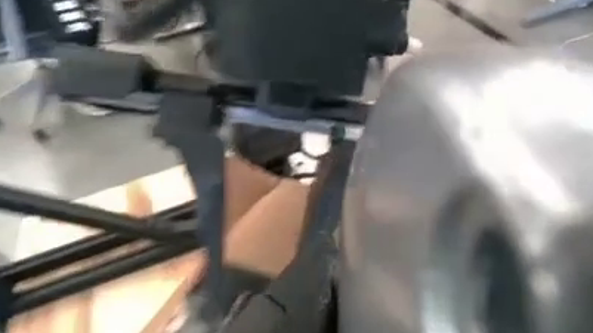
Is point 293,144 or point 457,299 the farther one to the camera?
point 293,144

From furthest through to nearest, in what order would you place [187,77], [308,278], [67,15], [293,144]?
1. [67,15]
2. [293,144]
3. [187,77]
4. [308,278]

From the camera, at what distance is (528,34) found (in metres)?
2.374

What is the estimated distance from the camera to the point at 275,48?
16.7 centimetres

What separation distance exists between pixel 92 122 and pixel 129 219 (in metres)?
2.001

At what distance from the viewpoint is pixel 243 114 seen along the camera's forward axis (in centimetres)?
22.4

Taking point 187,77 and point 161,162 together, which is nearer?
point 187,77

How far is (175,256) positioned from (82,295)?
0.392 feet

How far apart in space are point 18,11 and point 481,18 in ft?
7.285

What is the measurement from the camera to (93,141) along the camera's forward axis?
2282mm

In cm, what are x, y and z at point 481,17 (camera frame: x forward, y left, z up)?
(259.4, -103.7, 83.6)

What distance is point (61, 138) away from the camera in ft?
7.707

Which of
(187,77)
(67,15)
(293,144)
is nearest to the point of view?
(187,77)

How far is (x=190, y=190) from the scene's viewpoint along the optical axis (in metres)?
0.720

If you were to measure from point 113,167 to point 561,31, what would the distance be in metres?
2.264

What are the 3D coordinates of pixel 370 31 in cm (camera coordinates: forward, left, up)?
(16.1, -2.5, 4.6)

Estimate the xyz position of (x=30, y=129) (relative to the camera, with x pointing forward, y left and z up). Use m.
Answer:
(2.435, 1.287, 0.178)

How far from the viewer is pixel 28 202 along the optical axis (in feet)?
1.729

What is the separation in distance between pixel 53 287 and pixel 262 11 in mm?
566

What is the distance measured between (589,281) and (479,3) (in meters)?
3.026

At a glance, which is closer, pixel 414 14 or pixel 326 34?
pixel 326 34

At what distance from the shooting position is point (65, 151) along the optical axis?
225.5cm

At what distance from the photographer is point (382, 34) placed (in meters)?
0.161
